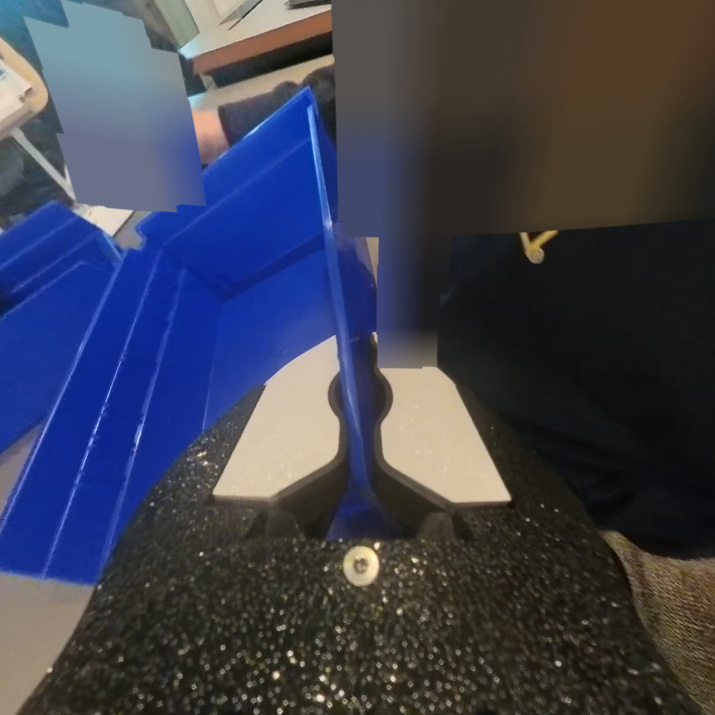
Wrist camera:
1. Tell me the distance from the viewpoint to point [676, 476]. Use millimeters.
198 mm
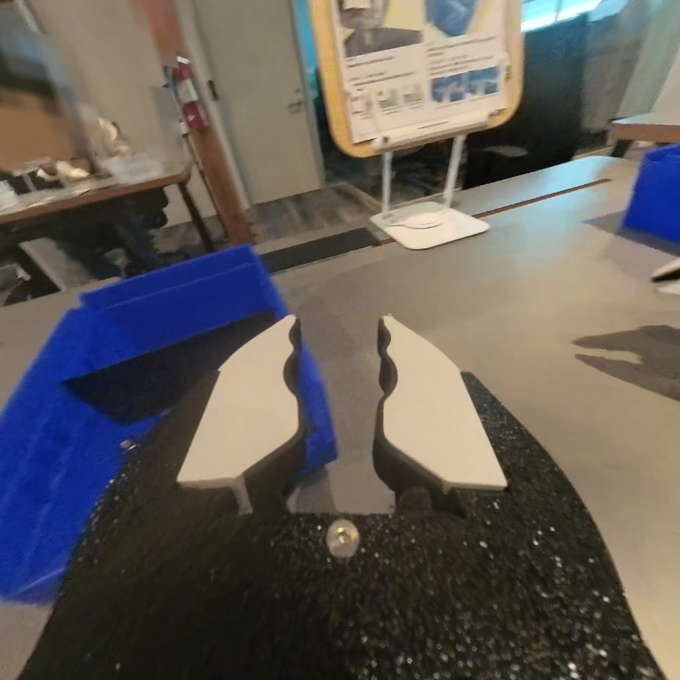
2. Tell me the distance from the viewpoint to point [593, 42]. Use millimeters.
2797 mm
